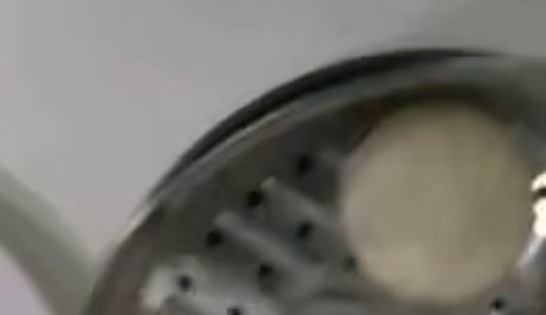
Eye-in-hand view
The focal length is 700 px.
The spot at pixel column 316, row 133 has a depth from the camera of 27.4 cm.
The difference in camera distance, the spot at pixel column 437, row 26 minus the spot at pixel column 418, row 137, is 16.7 cm.
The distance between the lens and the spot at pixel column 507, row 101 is 26.6 cm.
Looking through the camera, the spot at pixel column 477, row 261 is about 25.0 cm away.
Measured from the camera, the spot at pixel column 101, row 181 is 43.0 cm away.
